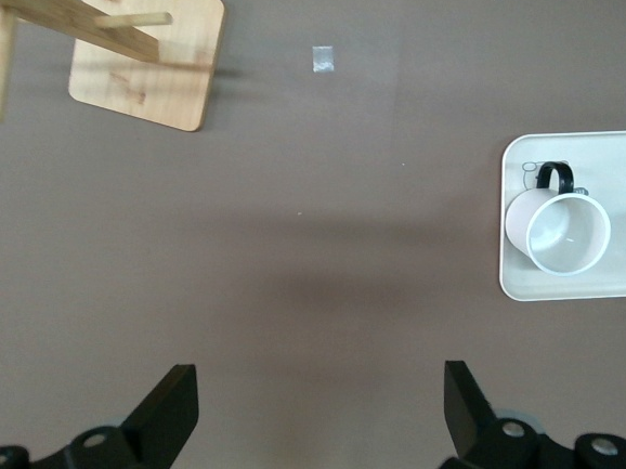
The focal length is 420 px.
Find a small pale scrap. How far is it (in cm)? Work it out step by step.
Location: (323, 59)
Opposite edges: (323, 46), (323, 73)
Size in the image = 73 - 46 = 27 px
Actual size ≈ 3.2 cm
Distance from the camera = focal length × actual size / size in the image = 420 × 3.2 / 27 = 49.8 cm
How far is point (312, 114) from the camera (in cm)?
51.7
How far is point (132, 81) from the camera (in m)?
0.50
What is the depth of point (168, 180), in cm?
53.0
